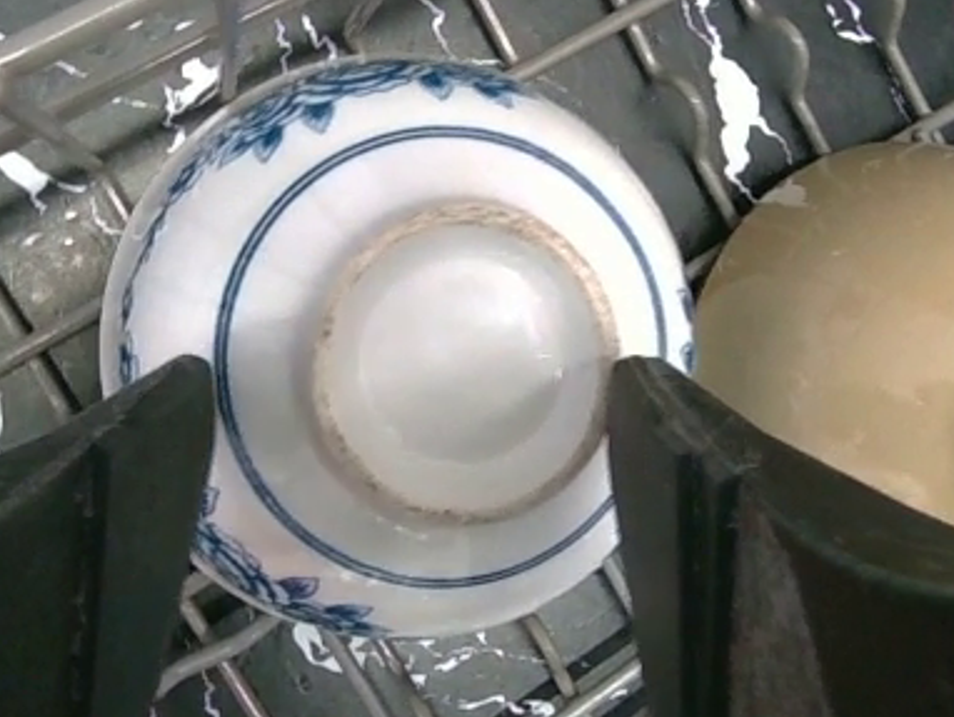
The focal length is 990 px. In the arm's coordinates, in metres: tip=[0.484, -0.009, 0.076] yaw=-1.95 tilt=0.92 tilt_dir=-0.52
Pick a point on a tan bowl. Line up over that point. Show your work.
Tan bowl: at (937, 318)
Going straight down, the gripper lands at: (410, 374)
Gap right in the image: about 0.092 m
Gap up in the image: about 0.009 m
Image right, in the arm's axes = (cos(yaw), sin(yaw)) = (cos(-1.95), sin(-1.95)) = (-0.370, -0.929)
Image up, in the arm's axes = (-sin(yaw), cos(yaw)) = (0.929, -0.370)
Move = gap right * image right + gap up * image up = 0.092 * (-0.370, -0.929) + 0.009 * (0.929, -0.370) = (-0.026, -0.089) m
Goal = tip + move = (0.484, -0.009) + (-0.026, -0.089) = (0.458, -0.098) m
Distance to move = sqrt((-0.026)^2 + (-0.089)^2) = 0.093 m
Already lined up (within 0.02 m)? 0.093 >= 0.02, so no
